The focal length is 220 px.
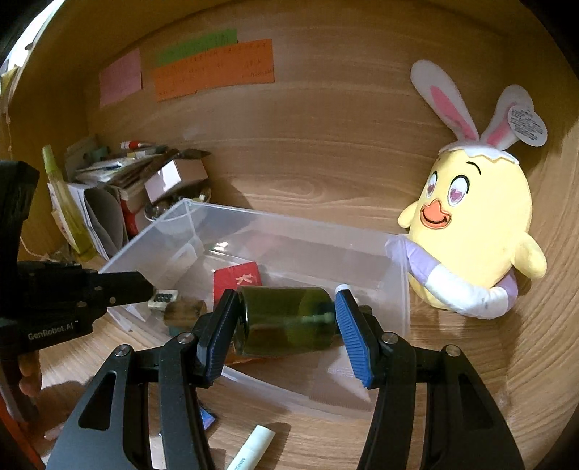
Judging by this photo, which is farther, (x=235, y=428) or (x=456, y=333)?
(x=456, y=333)

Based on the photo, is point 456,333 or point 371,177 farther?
point 371,177

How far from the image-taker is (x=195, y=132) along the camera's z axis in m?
0.297

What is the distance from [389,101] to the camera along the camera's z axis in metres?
0.210

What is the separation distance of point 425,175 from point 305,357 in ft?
0.872

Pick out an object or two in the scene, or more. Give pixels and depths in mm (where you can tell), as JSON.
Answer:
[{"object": "clear plastic rectangular bin", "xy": [402, 289]}, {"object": "wooden desk", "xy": [326, 170], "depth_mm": 289}, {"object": "dark green translucent cylindrical bottle", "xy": [284, 320], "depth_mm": 113}]

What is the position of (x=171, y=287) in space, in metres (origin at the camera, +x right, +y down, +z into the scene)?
(-0.139, 0.058, 0.243)

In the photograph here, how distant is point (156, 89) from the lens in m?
0.259

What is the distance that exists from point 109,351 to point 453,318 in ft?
1.268

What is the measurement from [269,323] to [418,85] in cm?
28.5

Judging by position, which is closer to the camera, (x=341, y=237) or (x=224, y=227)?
(x=341, y=237)

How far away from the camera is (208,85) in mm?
247

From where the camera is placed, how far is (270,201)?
0.339 meters

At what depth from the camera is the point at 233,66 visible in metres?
0.226

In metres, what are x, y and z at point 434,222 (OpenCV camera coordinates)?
(0.137, -0.016, 0.172)

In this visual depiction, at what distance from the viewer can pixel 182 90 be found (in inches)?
10.12

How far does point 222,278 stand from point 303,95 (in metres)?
0.245

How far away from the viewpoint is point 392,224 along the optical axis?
0.304m
